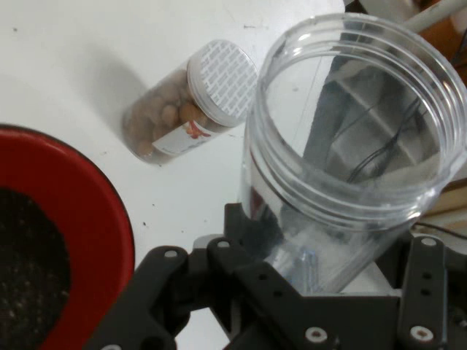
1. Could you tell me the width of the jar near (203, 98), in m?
0.060 m.
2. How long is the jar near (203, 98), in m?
0.131 m.
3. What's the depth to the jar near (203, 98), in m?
0.317 m.
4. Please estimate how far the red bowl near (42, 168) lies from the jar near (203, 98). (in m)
0.119 m.
